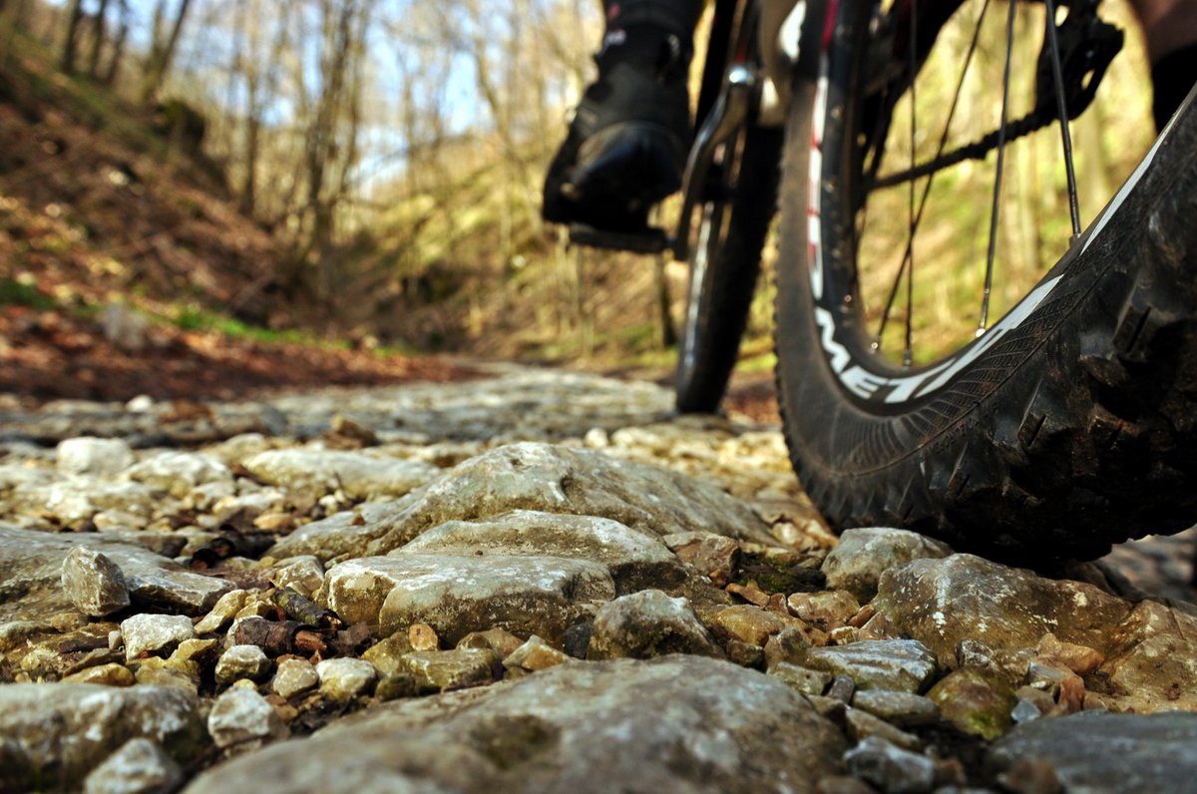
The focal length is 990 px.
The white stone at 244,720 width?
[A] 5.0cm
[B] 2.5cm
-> B
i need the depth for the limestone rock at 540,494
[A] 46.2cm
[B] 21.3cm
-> A
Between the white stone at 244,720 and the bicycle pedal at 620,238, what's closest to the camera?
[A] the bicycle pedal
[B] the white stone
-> B
